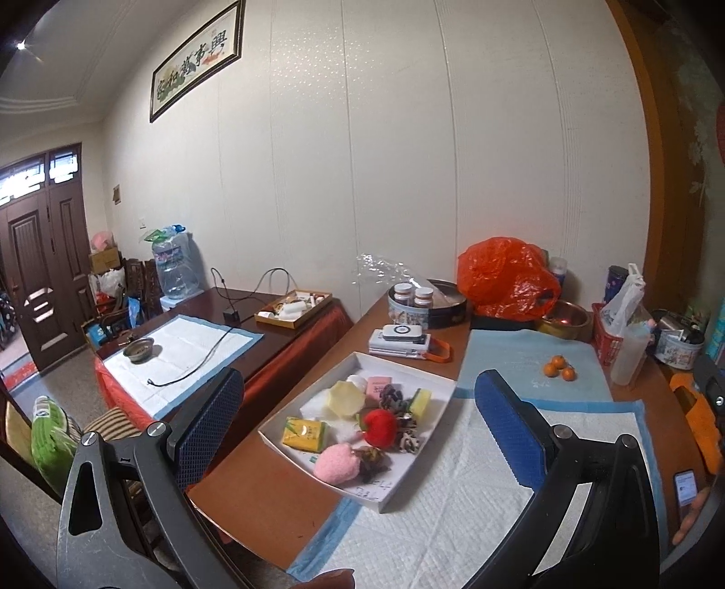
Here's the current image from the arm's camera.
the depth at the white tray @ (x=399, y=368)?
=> 585 millimetres
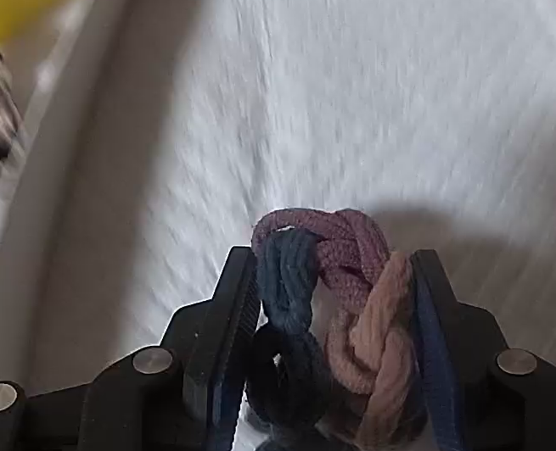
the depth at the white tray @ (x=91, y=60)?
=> 165 millimetres
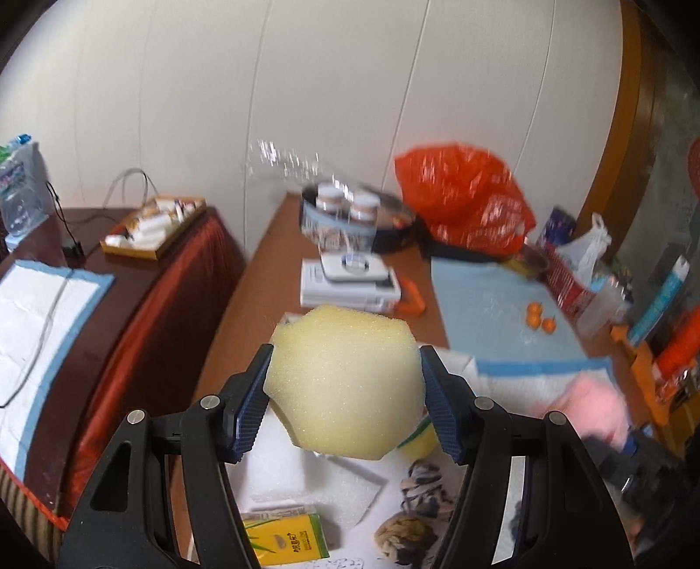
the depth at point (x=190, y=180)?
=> 676 millimetres
